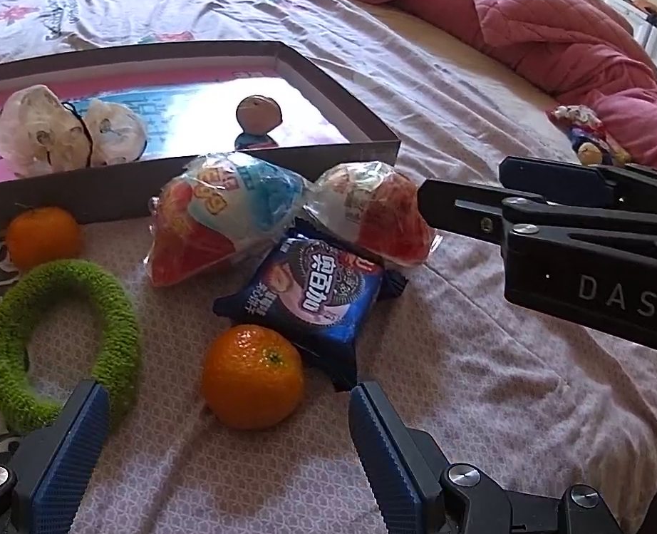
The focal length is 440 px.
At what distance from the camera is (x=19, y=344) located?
0.142m

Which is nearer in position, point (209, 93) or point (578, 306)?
point (578, 306)

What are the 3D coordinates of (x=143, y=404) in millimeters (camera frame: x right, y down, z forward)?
(-71, 55, 157)

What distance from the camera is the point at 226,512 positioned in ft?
0.446

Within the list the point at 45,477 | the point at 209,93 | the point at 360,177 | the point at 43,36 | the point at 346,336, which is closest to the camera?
the point at 45,477

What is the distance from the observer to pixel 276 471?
5.99 inches

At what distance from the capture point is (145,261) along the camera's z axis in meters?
0.200

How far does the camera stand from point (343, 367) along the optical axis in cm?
18.0

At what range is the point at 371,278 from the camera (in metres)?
0.204

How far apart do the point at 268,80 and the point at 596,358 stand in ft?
1.197

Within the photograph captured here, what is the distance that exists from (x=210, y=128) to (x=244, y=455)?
0.793 ft

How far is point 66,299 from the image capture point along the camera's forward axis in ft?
0.553

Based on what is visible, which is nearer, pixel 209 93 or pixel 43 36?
pixel 209 93

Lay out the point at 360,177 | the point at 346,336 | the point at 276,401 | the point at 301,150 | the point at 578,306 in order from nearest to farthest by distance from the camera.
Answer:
the point at 578,306 → the point at 276,401 → the point at 346,336 → the point at 360,177 → the point at 301,150

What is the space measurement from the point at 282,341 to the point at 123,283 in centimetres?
8.3

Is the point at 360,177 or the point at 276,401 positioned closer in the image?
the point at 276,401

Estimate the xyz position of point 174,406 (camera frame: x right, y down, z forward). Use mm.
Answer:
(-59, 56, 160)

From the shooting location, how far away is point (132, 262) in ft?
0.653

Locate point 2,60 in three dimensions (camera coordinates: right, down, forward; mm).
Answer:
(-343, -235, 346)

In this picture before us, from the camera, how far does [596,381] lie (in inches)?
9.02

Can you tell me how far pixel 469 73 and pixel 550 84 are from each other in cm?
18.9

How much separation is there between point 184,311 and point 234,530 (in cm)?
9.9

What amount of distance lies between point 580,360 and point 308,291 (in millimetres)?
179
